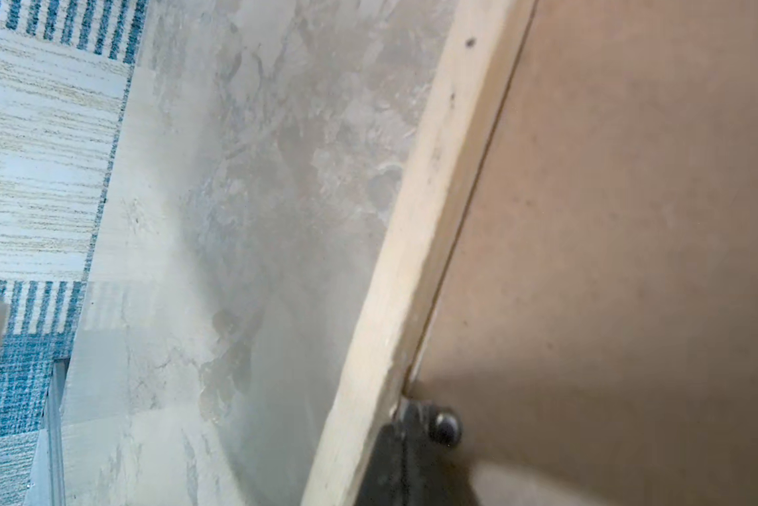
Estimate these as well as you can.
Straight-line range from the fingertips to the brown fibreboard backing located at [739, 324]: 7 centimetres.
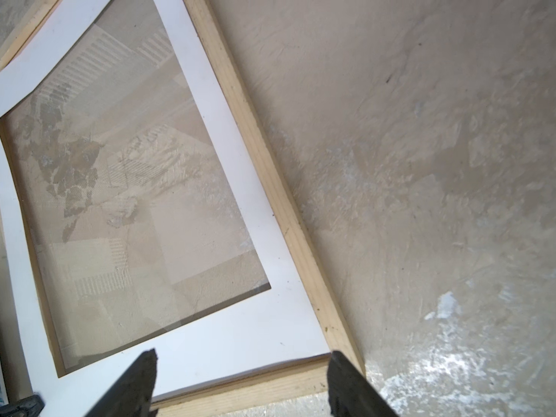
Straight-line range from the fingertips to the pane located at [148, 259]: 18 centimetres.
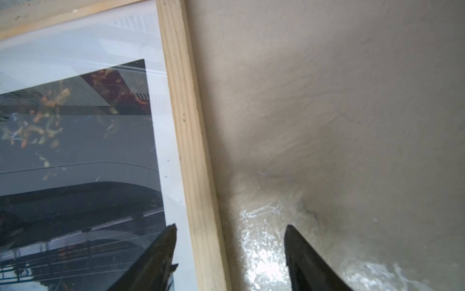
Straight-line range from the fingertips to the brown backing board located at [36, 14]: 28 centimetres.
